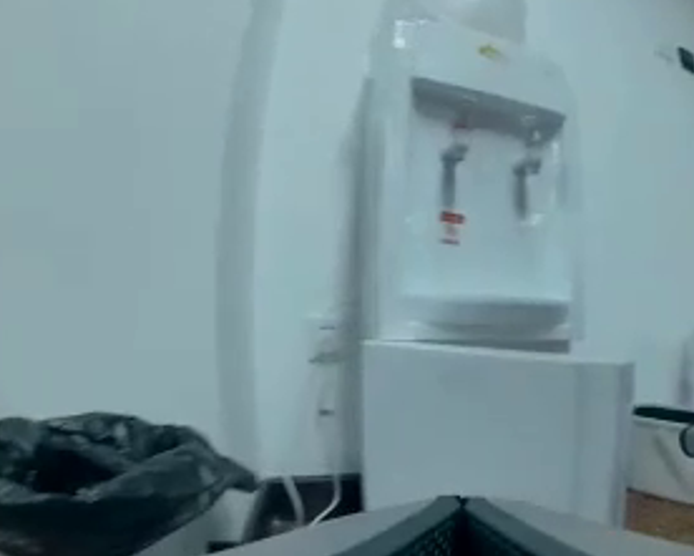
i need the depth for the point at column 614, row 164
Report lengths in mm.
Roughly 851 mm
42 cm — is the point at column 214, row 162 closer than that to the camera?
No
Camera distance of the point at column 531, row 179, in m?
Roughly 0.507 m
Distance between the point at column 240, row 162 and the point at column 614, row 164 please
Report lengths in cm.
Roughly 91.9 cm
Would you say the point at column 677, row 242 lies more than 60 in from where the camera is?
No
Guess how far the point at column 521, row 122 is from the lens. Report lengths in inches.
Roughly 19.7 in
